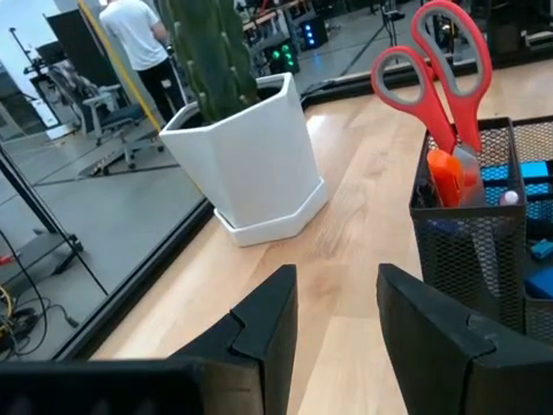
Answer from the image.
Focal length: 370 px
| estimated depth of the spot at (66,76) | 3702 mm. |
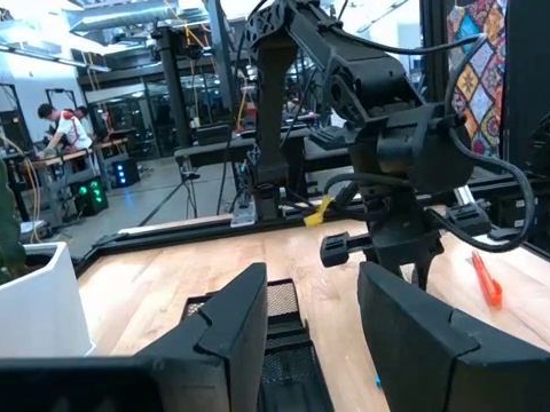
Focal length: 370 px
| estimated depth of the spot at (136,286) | 601 mm. |
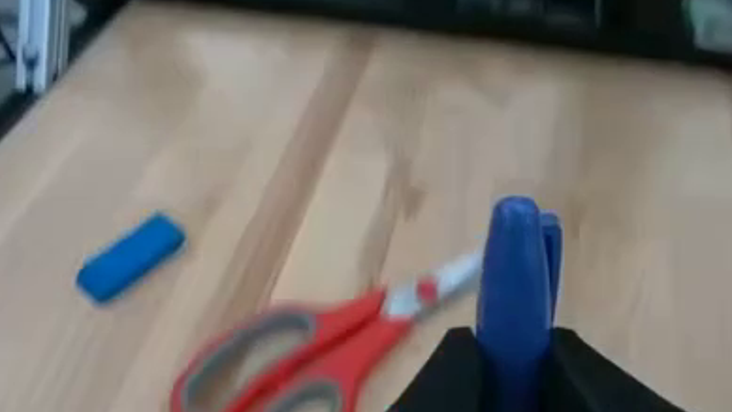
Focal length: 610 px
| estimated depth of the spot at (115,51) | 425 mm. |
